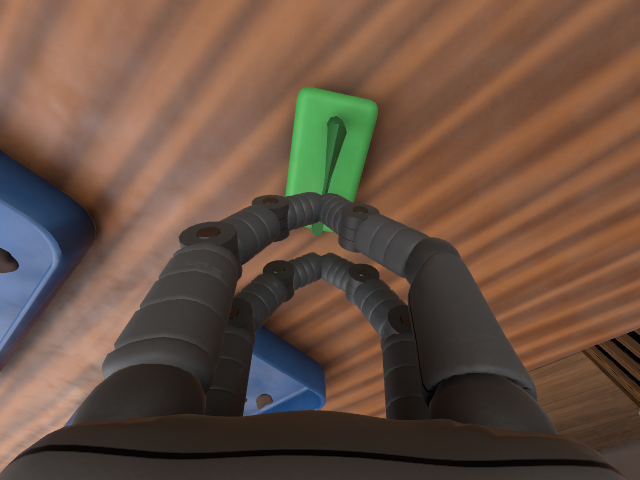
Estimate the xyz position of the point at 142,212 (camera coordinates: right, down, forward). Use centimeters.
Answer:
(-17.3, -2.7, 24.1)

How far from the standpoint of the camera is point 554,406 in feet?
6.255

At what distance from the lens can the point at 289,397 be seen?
392 mm

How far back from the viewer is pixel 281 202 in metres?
0.107

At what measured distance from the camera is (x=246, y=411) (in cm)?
42.0

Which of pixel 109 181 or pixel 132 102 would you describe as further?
pixel 109 181

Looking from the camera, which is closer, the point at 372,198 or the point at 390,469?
the point at 390,469

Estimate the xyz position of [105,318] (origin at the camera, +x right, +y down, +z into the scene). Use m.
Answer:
(-0.275, 0.101, 0.318)

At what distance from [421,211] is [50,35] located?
0.315m

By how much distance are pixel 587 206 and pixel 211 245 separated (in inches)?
12.99

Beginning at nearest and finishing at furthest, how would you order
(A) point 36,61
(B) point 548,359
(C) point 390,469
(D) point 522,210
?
(C) point 390,469 → (A) point 36,61 → (D) point 522,210 → (B) point 548,359

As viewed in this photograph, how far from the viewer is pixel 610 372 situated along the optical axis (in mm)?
520

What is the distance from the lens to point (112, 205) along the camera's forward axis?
0.780 feet

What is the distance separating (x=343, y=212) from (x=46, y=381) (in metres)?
0.580

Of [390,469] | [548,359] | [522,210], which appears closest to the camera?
[390,469]

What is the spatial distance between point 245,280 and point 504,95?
0.956 feet

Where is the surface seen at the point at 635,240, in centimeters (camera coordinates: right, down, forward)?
(32.3, 0.1, 25.3)

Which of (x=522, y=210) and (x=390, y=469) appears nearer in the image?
(x=390, y=469)

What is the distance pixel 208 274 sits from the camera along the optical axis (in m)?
0.064

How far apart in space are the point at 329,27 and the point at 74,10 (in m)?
0.171

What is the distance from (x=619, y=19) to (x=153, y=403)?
31.3 cm

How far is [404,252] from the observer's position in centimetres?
8.4

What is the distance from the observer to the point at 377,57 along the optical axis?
0.178m
